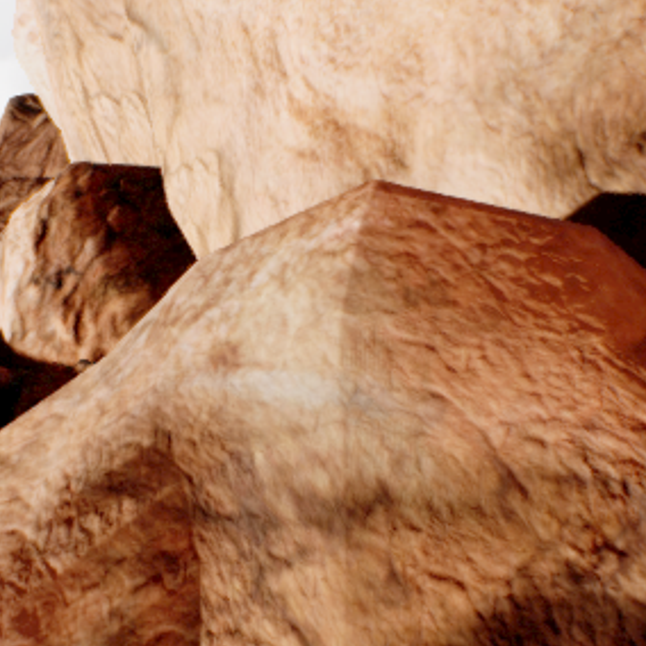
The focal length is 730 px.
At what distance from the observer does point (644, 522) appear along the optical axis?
10.7ft

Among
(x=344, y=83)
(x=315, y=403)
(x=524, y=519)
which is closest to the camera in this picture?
(x=524, y=519)

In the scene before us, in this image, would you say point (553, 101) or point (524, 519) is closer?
point (524, 519)

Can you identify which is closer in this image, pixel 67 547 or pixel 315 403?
pixel 315 403

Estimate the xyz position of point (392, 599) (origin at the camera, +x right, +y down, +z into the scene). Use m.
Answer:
(0.33, 1.37, 3.54)

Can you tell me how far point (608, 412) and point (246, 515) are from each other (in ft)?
6.20

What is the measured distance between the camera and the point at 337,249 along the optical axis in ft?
12.4

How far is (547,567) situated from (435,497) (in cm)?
58

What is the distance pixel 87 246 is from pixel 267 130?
10.2 ft

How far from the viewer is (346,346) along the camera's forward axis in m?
3.57

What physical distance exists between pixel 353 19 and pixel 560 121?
6.90 feet

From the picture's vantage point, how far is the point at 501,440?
3.44 meters

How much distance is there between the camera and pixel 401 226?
3792 mm

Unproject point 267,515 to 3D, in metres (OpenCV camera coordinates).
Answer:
(-0.32, 1.05, 3.86)

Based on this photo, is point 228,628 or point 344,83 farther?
point 344,83

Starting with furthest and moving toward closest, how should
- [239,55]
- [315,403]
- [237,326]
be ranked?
1. [239,55]
2. [237,326]
3. [315,403]

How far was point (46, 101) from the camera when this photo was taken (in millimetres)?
16674

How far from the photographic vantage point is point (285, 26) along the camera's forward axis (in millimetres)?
6392

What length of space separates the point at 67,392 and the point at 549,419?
10.6 feet

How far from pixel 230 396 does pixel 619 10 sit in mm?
3211

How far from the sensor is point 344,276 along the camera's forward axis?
3640 mm

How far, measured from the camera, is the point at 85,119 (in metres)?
12.0

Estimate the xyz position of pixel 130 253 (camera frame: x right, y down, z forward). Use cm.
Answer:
(-227, -79, 835)
